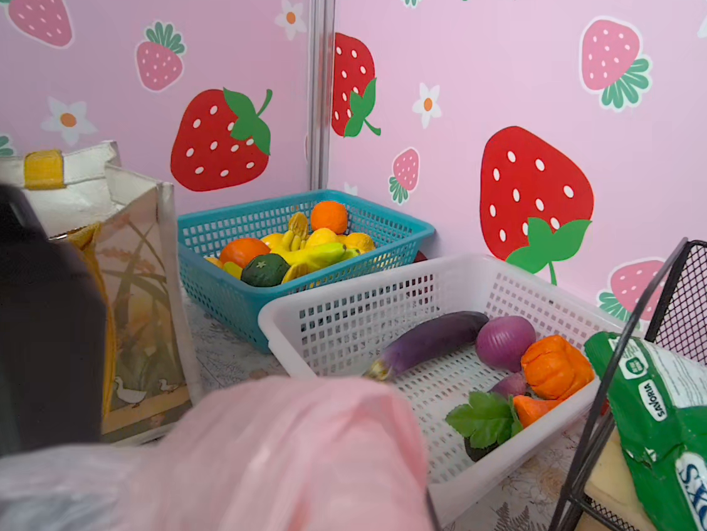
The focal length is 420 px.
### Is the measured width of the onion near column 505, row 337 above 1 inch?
yes

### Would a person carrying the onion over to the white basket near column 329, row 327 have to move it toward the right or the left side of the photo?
left

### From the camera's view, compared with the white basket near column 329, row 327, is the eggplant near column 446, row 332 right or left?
right

